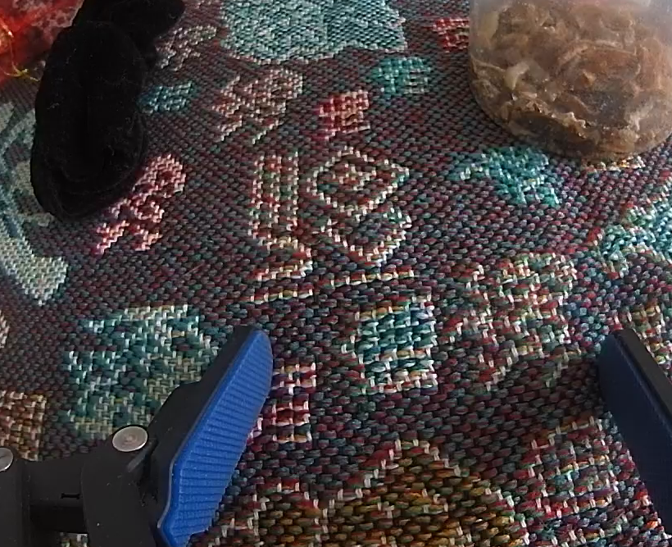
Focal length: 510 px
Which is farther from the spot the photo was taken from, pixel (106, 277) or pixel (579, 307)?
Pixel (106, 277)
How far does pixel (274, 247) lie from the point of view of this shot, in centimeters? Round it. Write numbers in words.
Fifteen centimetres
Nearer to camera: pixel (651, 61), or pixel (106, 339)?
Pixel (651, 61)
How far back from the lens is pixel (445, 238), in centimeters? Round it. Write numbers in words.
Fourteen centimetres
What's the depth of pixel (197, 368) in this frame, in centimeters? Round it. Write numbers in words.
Thirteen centimetres
